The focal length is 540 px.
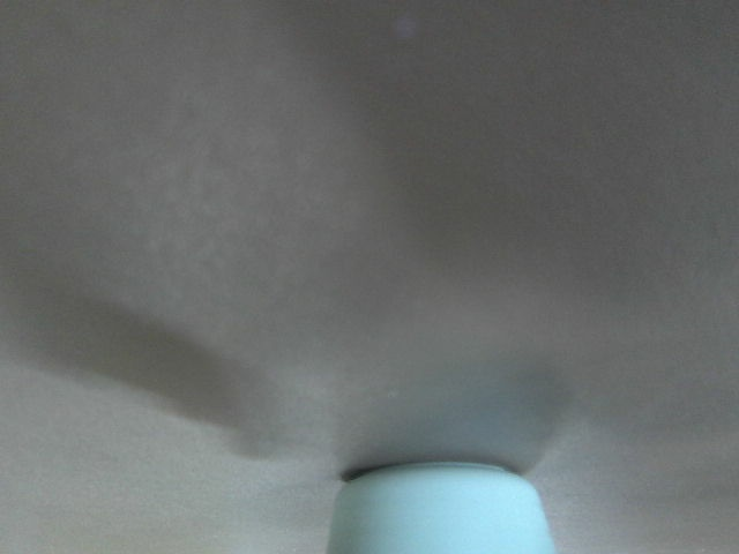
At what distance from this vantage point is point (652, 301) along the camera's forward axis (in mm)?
66

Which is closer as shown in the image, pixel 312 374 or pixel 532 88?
pixel 532 88

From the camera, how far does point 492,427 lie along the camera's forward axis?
0.11 meters

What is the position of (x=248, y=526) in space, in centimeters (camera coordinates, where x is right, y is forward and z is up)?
(-5.5, 24.4, -11.2)

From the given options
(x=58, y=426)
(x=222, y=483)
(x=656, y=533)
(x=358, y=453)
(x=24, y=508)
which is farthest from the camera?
(x=656, y=533)

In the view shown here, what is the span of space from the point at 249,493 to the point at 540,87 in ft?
0.55

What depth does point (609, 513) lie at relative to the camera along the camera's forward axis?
222 millimetres

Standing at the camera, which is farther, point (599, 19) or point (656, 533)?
point (656, 533)

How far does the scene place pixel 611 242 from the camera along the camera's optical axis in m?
0.06

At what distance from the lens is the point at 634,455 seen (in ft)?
0.44

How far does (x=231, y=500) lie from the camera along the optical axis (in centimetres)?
18.4

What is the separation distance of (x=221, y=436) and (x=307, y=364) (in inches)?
1.81

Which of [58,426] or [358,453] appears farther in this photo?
[358,453]

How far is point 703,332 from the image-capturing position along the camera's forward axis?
2.93 inches

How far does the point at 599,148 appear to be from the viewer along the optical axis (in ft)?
0.14

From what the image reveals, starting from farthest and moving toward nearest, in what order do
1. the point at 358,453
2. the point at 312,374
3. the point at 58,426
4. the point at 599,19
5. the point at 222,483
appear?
1. the point at 222,483
2. the point at 358,453
3. the point at 58,426
4. the point at 312,374
5. the point at 599,19

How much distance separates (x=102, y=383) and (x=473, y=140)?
0.07 metres

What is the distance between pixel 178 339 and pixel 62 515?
0.18 meters

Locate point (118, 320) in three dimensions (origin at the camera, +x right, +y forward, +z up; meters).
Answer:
(-0.032, 0.069, -0.005)

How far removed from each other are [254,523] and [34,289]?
0.20 metres

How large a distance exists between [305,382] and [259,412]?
1.9cm

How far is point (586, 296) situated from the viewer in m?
0.07

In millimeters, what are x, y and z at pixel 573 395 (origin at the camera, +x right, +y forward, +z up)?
(36, 96, -21)
